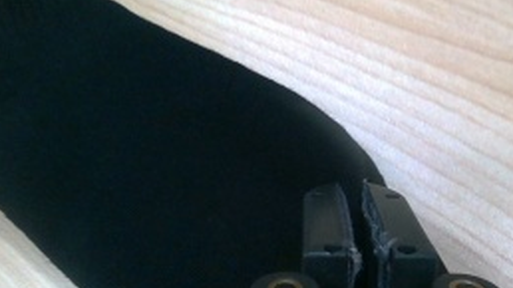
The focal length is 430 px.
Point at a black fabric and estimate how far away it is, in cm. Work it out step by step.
Position in the image: (142, 151)
Edges: (14, 221), (166, 32)
Size in the image = √((166 - 14)² + (221 - 32)²) = 243 px
True size ≈ 8.8 cm
Distance = focal length · true size / size in the image = 430 · 8.8 / 243 = 15.6 cm
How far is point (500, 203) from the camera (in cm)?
13.4
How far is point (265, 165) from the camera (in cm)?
13.1
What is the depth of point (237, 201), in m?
0.129
